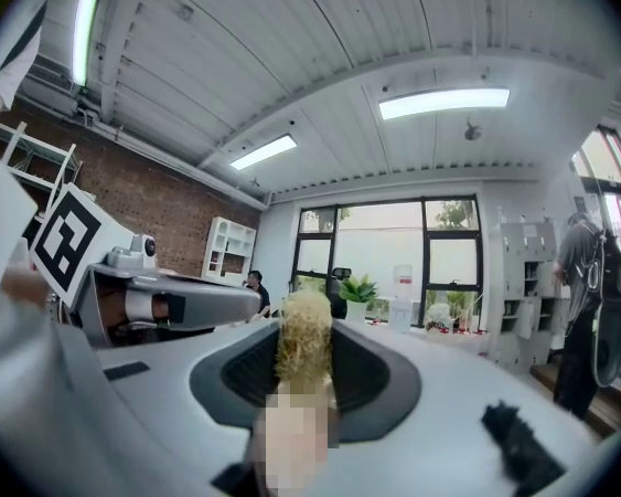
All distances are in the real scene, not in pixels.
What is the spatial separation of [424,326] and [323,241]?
2406 mm

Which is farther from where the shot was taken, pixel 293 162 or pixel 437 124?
pixel 293 162

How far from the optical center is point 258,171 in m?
3.020

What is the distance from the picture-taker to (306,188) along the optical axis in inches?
136.95

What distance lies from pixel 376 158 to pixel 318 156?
3.054ft

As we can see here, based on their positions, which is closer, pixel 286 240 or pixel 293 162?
pixel 293 162

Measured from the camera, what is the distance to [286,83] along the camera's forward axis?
1253 mm

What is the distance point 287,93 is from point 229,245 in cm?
294.3

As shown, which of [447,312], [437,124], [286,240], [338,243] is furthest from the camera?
[286,240]

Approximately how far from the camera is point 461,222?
2188mm

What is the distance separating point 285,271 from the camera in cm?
353.1

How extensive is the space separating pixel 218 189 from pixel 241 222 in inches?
36.61

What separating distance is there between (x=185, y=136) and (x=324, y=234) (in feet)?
10.340

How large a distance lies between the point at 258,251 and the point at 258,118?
294.0 cm

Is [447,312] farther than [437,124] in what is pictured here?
Yes

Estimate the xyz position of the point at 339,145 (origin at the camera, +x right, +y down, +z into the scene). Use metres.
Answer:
(0.417, -1.491, 2.135)

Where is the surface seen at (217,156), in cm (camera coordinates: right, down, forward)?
(-151.0, -147.6, 226.2)

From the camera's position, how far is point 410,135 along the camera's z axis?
1688mm

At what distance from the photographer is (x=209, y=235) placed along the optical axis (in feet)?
10.115

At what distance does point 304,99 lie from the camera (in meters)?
1.280

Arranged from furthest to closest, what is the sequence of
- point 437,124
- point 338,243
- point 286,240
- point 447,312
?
point 286,240, point 338,243, point 447,312, point 437,124

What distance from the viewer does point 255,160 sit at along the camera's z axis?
6.905ft

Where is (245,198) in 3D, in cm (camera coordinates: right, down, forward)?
(-147.0, -112.0, 350.1)
